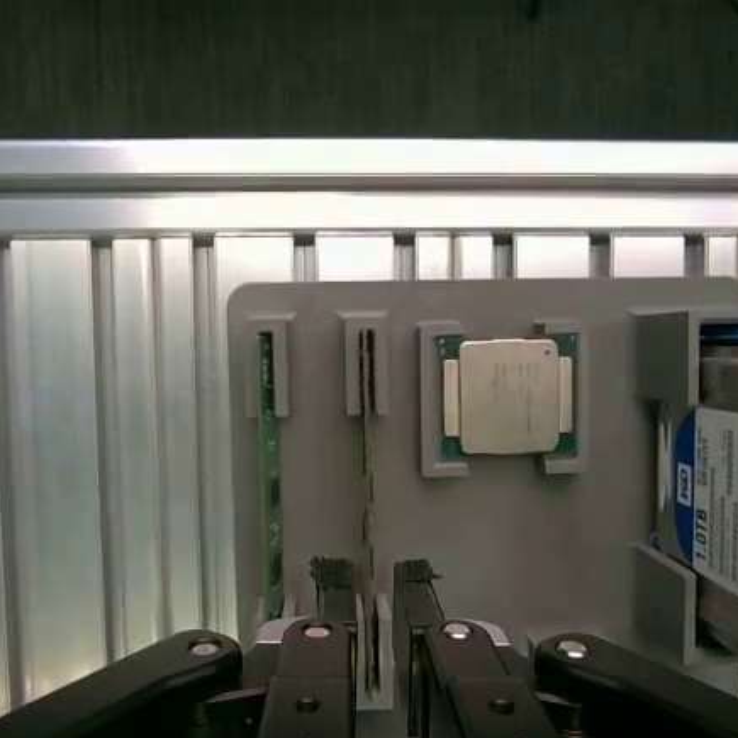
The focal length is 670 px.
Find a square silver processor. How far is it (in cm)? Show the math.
Pixel: (508, 375)
Edge pixels: (508, 340), (508, 453)
Size in pixels = 453 − 340 = 113 px
Real size ≈ 4.3 cm
Distance from the camera = focal length × real size ÷ size in pixels = 670 × 4.3 ÷ 113 = 25.5 cm
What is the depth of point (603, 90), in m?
1.111
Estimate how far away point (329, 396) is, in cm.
26.1
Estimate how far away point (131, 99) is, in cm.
107.3
